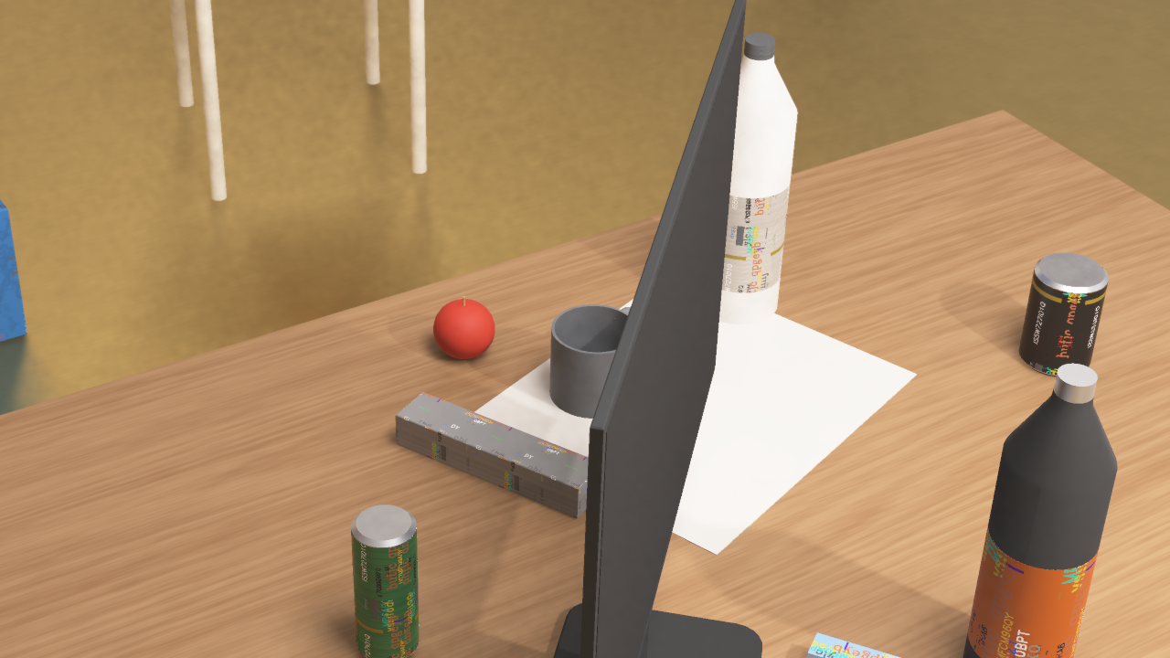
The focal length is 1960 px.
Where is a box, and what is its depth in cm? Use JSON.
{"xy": [494, 453], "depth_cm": 182.1}
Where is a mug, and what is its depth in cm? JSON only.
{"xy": [578, 366], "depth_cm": 189.9}
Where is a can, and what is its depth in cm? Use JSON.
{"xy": [385, 582], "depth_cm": 158.6}
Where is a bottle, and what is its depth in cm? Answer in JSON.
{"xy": [1044, 527], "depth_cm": 150.9}
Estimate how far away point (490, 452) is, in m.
1.822
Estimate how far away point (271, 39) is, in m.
4.157
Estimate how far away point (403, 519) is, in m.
1.589
